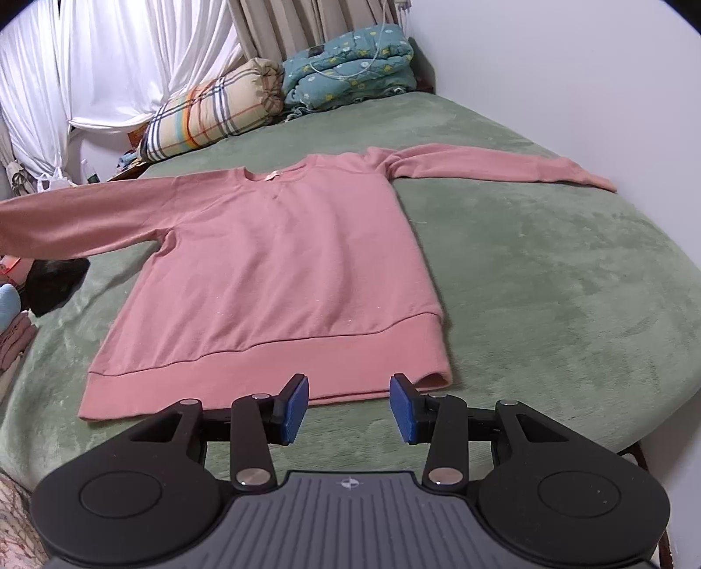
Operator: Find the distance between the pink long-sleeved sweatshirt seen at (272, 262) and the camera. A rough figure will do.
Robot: 41 cm.
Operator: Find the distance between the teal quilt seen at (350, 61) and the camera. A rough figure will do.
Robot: 114 cm.
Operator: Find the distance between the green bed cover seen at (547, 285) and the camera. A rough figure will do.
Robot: 30 cm.
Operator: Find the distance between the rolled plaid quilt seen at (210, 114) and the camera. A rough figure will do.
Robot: 115 cm.
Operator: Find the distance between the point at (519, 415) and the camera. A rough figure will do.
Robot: 8 cm.
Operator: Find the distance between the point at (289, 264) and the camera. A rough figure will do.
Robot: 39 cm.
